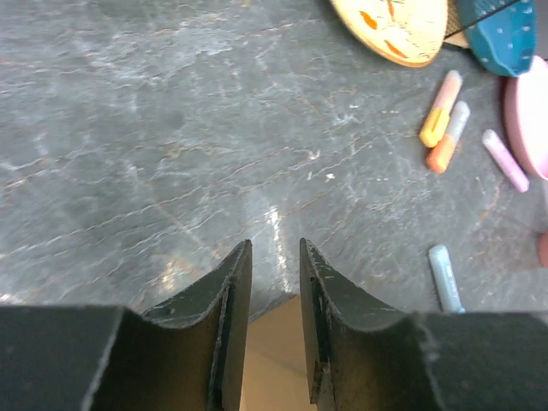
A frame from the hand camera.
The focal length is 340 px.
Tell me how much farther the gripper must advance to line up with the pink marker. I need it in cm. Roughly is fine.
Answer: Approximately 27 centimetres
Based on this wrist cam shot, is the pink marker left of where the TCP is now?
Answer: No
